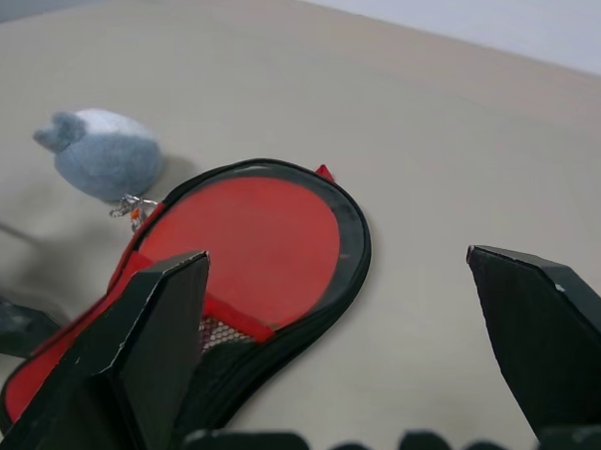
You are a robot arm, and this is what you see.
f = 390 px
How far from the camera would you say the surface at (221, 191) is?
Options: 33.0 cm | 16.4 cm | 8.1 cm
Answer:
33.0 cm
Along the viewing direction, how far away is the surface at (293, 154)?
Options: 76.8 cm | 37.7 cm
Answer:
37.7 cm
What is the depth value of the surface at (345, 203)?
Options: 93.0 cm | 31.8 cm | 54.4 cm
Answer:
31.8 cm
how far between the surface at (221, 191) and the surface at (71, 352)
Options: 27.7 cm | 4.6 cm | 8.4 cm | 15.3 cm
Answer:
27.7 cm
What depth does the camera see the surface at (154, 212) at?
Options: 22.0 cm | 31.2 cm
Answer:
31.2 cm
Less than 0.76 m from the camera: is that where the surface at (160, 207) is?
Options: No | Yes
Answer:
Yes
